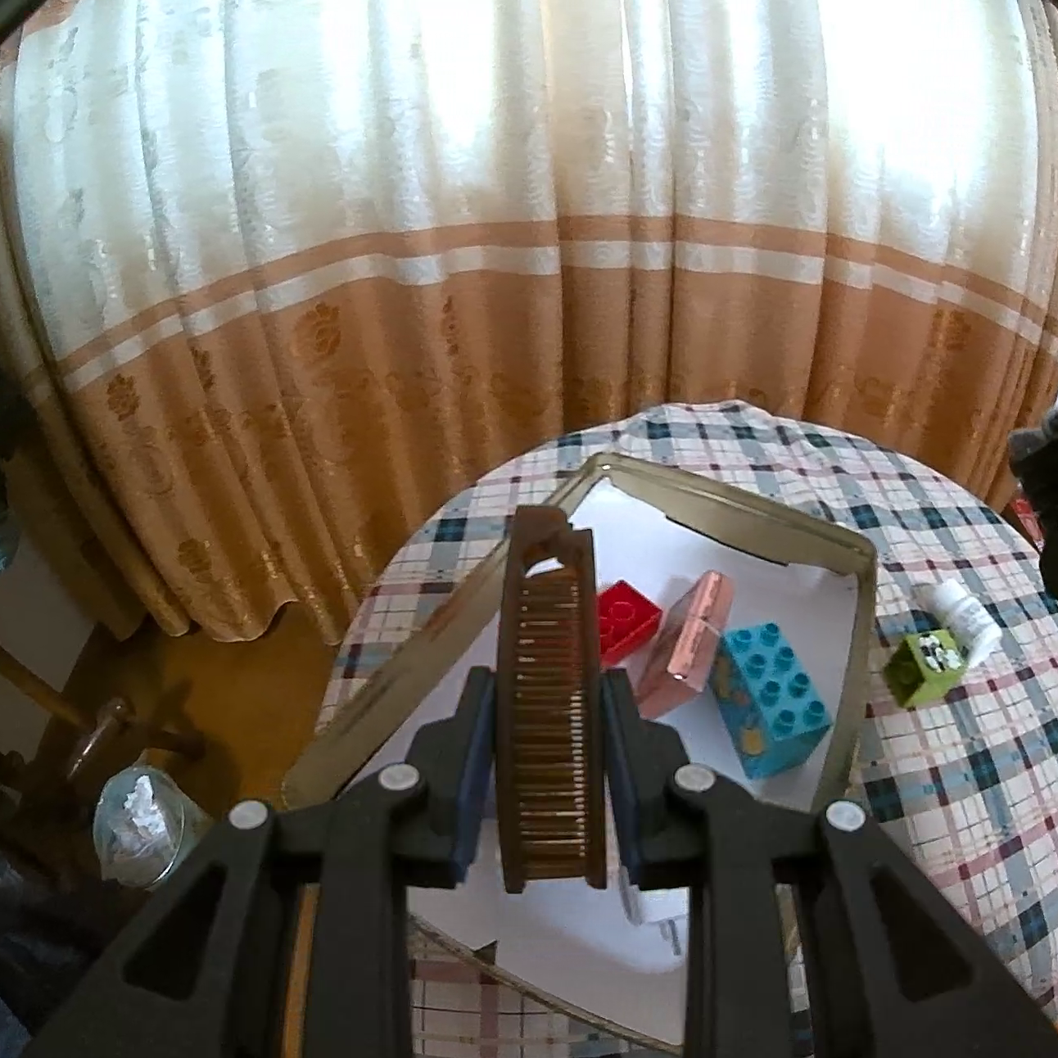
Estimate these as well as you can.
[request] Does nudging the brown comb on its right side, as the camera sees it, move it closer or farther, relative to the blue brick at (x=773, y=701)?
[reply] Farther.
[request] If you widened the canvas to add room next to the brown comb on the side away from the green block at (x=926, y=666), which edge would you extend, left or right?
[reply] Left.
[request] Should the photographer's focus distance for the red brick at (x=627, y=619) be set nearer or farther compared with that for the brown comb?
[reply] Farther.
